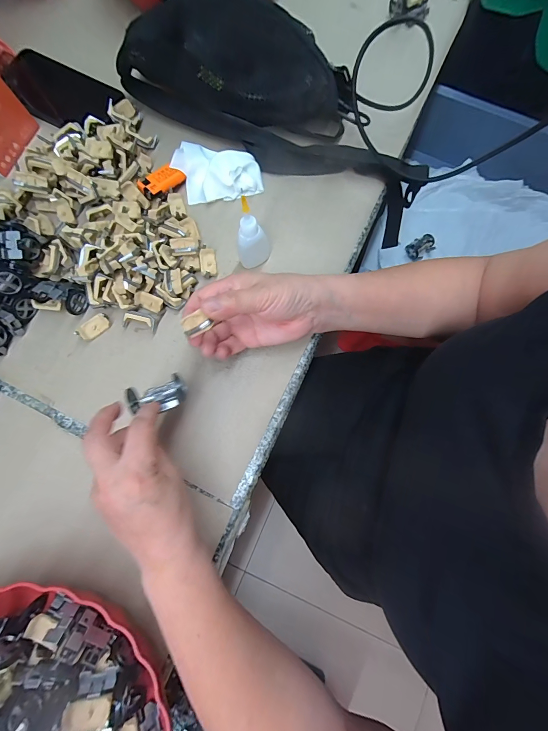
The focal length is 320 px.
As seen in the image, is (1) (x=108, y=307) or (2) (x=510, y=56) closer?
(1) (x=108, y=307)

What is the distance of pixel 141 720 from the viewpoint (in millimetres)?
265

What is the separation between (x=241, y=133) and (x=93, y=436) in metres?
0.373

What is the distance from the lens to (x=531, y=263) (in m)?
0.277

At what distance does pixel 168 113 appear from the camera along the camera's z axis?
1.285 feet

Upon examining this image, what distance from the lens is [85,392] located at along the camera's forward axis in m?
0.338

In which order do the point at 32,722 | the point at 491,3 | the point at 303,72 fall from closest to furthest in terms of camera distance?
the point at 32,722 → the point at 303,72 → the point at 491,3

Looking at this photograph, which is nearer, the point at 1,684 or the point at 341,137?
the point at 1,684

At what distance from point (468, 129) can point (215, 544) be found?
2.748 ft

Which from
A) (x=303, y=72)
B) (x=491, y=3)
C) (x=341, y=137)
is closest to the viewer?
(x=303, y=72)

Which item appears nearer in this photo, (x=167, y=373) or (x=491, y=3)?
(x=167, y=373)

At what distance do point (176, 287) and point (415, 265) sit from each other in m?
0.250

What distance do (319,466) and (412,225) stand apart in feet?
1.838

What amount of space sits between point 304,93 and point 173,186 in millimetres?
181

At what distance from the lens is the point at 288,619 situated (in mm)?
946

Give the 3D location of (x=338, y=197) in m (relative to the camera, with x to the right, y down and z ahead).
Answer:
(0.078, -0.202, 0.380)

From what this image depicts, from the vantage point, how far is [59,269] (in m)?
0.359

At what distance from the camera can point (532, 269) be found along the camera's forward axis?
0.273 metres

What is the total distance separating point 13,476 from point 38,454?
3.3cm

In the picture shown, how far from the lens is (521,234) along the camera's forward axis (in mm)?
663

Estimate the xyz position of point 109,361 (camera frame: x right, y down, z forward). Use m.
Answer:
(-0.180, -0.005, 0.345)

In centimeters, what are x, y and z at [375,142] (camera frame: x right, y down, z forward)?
(12.9, -28.2, 40.0)

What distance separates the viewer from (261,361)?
340 mm
